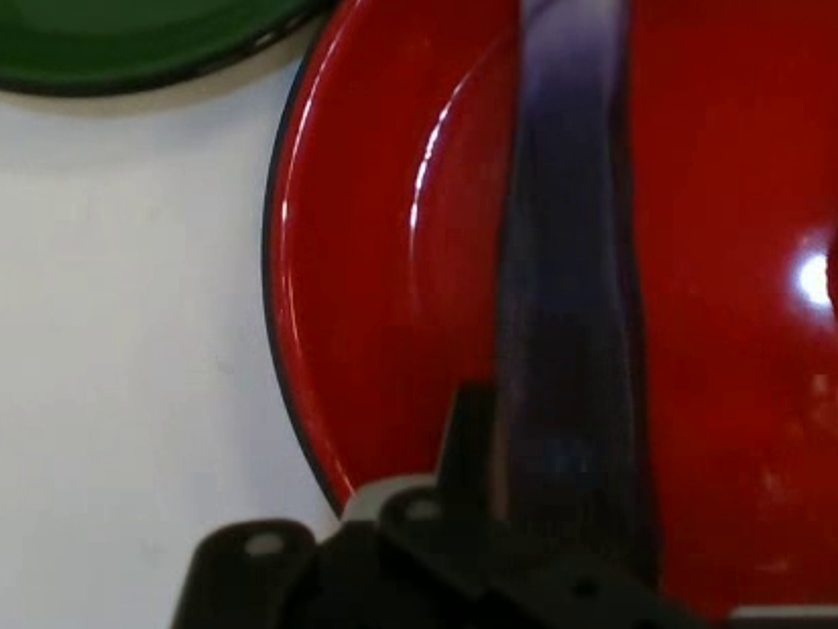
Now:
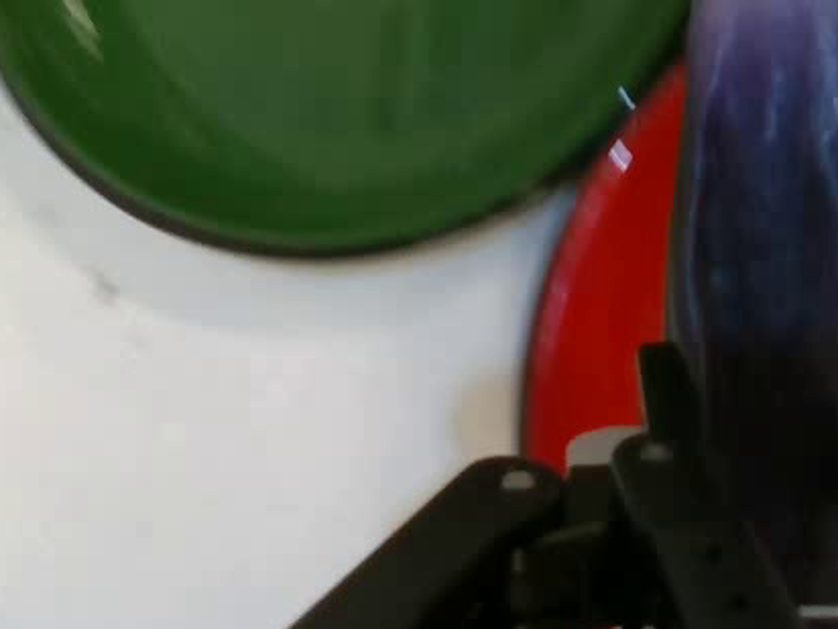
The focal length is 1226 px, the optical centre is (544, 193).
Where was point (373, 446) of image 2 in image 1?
[144, 275]
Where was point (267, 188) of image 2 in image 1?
[41, 36]
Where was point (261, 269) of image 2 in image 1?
[39, 115]
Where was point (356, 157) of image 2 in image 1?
[128, 9]
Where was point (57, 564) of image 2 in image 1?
out of view
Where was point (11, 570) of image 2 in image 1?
out of view
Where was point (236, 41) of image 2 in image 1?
out of view
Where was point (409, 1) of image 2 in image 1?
out of view
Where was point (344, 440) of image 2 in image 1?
[117, 270]
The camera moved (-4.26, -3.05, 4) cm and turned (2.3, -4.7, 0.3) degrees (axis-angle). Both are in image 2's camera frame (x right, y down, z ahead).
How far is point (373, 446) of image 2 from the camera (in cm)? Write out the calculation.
Match in image 1: (144, 275)
Lens distortion: small
Corrected for the turn = (144, 275) rotated by (-2.3, 4.7, -0.3) degrees = (252, 324)
Shift in y = 324 - 446 = -122 px
Pixels from centre = 324 - 193 = 131 px
Depth = (focal length * move down - pixels from centre * move ahead) / shift = (1226 * (-3.05) - 131 * 4) / (-122) = (-3739.3 - 524) / (-122) = -4263.3 / (-122) = 34.9 cm
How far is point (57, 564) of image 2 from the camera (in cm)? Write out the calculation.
Match in image 1: out of view, so can't triangulate
Depth by eye: about 35.9 cm
